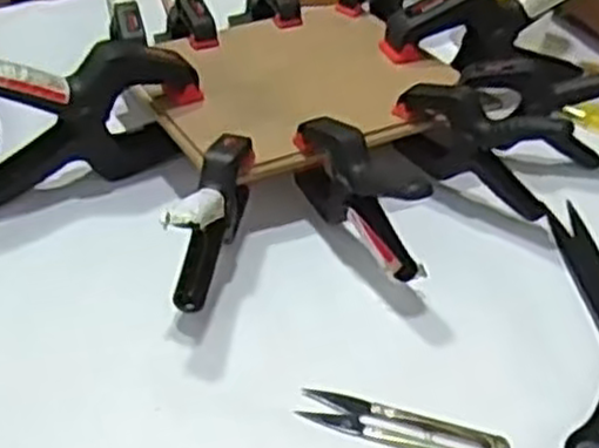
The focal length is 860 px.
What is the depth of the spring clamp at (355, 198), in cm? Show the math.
Endpoints: (296, 171), (419, 274)
True size ≈ 9.5 cm
Apparent size = √((419 - 296)² + (274 - 171)²) = 160 px
Depth = focal length · true size / apparent size = 860 · 9.5 / 160 = 51.1 cm
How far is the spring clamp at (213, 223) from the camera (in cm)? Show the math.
Endpoints: (249, 138), (174, 306)
True size ≈ 10.5 cm
Apparent size = √((249 - 174)² + (306 - 138)²) = 184 px
Depth = focal length · true size / apparent size = 860 · 10.5 / 184 = 49.1 cm
